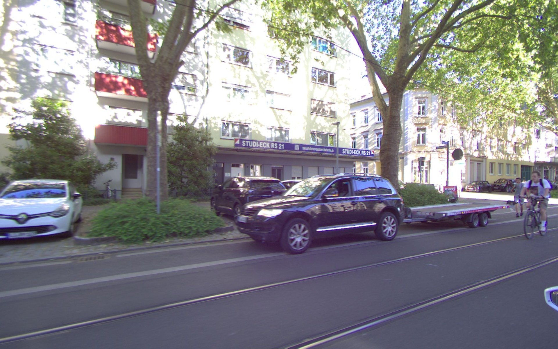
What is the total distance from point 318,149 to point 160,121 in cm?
1644

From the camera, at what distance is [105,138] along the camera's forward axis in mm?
16418

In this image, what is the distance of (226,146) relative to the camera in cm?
1986

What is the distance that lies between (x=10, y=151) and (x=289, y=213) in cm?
1717

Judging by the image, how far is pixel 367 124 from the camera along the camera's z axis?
136ft

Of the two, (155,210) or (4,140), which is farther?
(4,140)

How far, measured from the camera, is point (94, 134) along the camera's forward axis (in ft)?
53.0

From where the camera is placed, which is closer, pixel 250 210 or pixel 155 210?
pixel 250 210

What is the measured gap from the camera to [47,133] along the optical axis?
44.3 ft

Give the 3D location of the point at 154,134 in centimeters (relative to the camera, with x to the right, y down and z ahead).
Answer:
(-393, -126, 885)

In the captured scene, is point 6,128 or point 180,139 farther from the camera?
point 180,139

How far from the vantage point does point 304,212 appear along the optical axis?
248 inches

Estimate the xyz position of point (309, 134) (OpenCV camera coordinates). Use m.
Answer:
(2.59, -3.69, 25.97)

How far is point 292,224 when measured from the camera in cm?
603

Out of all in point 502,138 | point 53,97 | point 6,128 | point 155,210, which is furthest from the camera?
point 502,138

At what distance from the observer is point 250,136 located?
2253cm

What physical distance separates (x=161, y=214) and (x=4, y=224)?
3.24 metres

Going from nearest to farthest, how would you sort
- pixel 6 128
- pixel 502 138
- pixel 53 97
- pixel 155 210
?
pixel 155 210, pixel 6 128, pixel 53 97, pixel 502 138

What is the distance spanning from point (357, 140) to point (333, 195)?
38.0m

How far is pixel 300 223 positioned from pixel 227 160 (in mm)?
15929

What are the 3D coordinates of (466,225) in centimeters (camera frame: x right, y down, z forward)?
(624, 157, 964)

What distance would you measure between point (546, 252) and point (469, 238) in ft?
5.03

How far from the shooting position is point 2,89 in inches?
592
